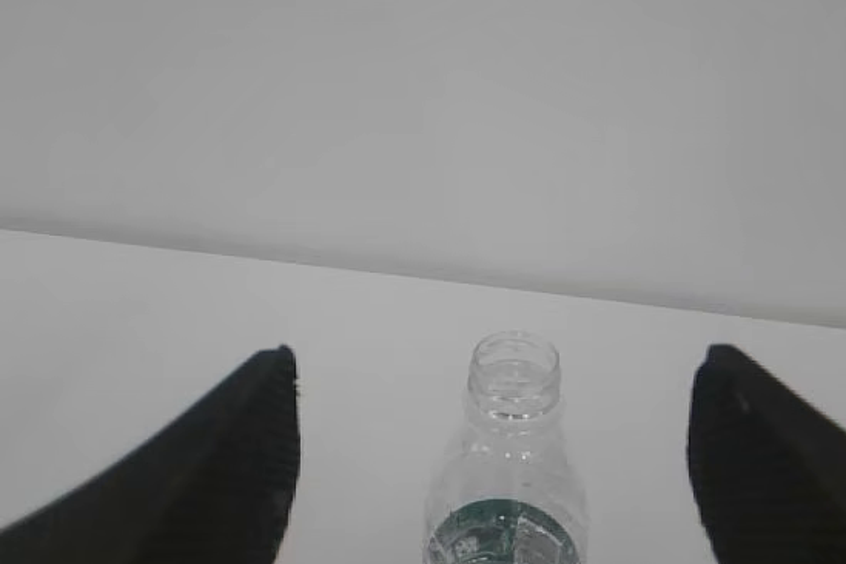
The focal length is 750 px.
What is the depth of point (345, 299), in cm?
55.7
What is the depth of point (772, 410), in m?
0.09
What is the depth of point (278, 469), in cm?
10.5
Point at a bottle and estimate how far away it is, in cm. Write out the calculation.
Location: (507, 504)
Endpoints: (439, 471), (574, 471)
Size in pixels = 574 − 439 = 135 px
Real size ≈ 4.7 cm
Distance = focal length × real size ÷ size in pixels = 750 × 4.7 ÷ 135 = 26.1 cm
